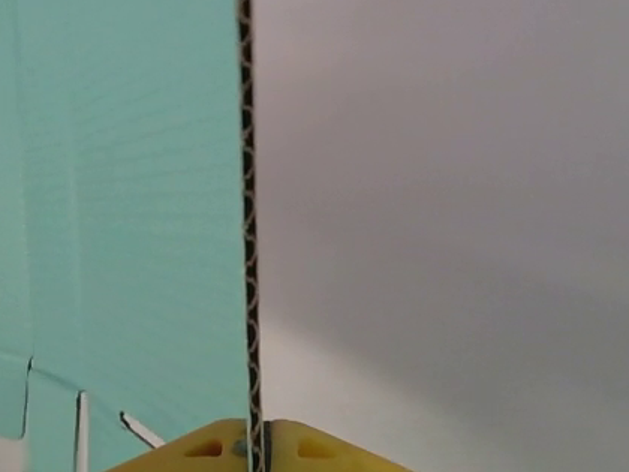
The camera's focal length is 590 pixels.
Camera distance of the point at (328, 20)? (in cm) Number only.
50.4
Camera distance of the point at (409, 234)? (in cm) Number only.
34.6
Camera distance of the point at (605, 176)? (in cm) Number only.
29.1
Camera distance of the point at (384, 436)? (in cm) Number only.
29.7
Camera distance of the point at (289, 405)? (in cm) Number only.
34.1
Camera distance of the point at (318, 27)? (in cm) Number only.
50.8
